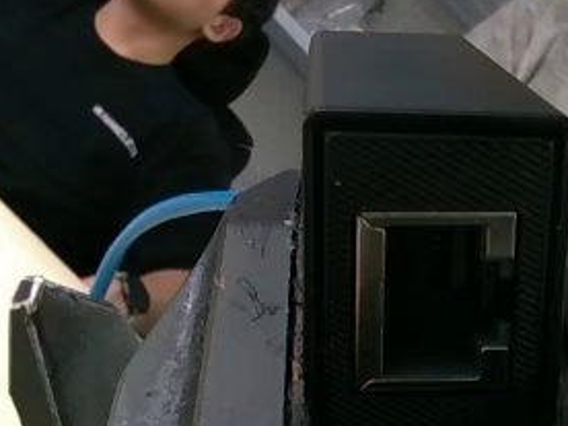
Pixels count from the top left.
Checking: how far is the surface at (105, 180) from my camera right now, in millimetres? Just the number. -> 1014
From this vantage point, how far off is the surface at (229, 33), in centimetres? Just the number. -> 110.0
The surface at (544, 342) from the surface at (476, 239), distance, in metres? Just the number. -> 0.010
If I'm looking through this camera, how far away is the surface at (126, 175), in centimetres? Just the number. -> 102.4
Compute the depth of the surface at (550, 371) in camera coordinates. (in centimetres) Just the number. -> 6.7
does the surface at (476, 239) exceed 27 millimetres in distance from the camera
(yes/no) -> yes
